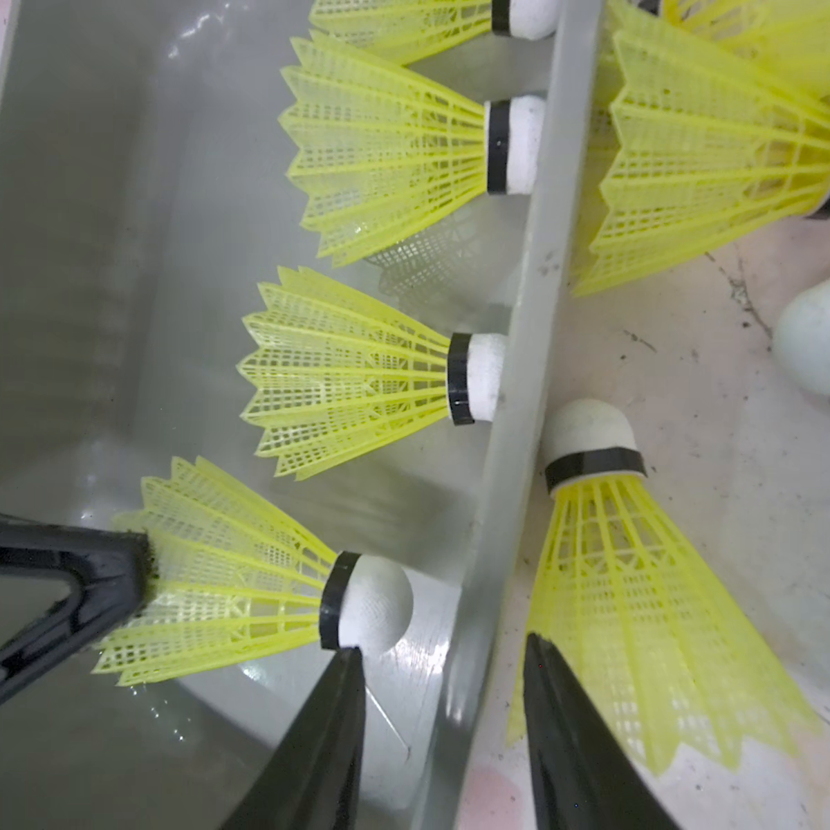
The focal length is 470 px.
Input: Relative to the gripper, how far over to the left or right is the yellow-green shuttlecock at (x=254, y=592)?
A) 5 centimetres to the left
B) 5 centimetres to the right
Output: A) 5 centimetres to the left
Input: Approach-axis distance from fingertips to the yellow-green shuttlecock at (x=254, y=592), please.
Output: 3 centimetres
